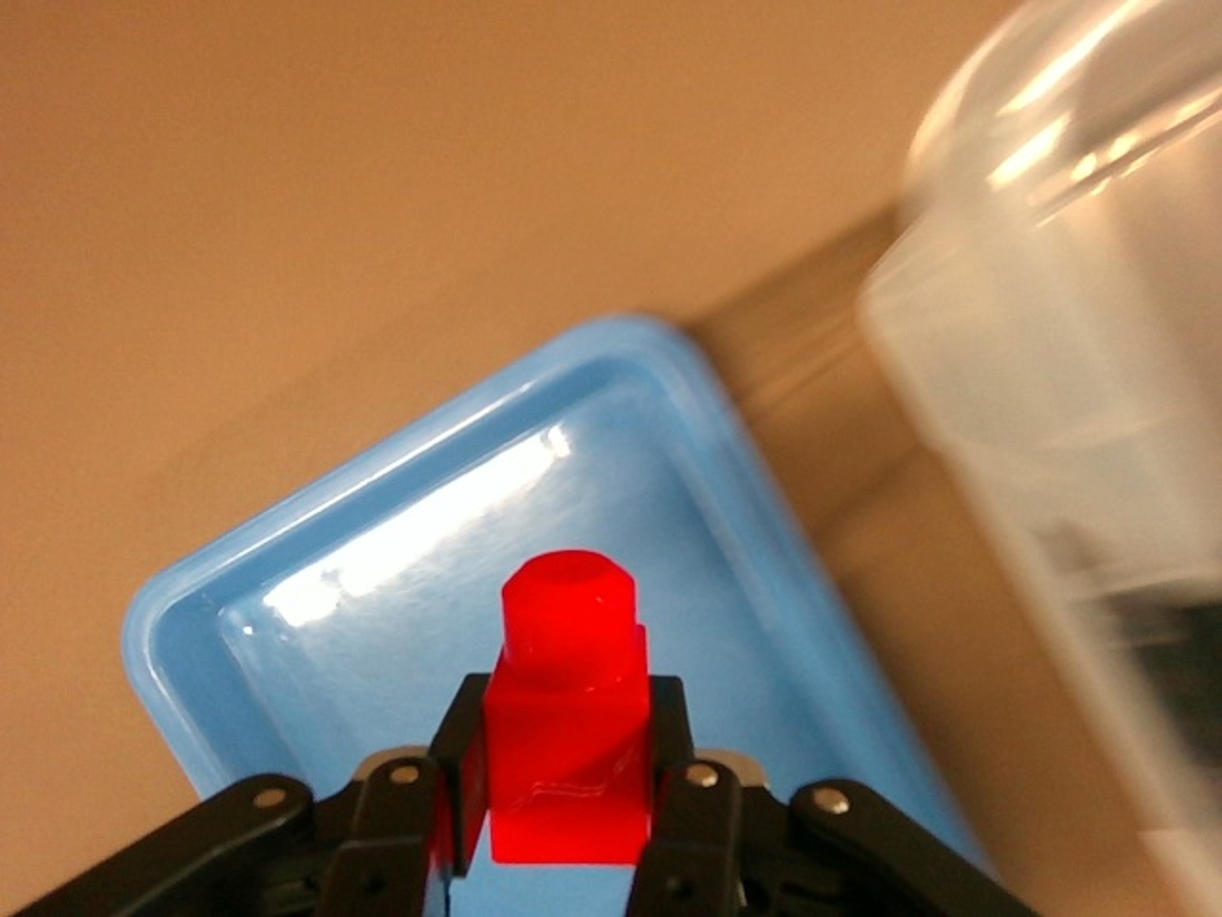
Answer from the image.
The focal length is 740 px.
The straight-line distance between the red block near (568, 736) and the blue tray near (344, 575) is 21.9 centimeters.
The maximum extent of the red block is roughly 5.9 centimeters.
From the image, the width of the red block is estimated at 3.1 centimeters.
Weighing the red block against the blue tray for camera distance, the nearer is the red block.
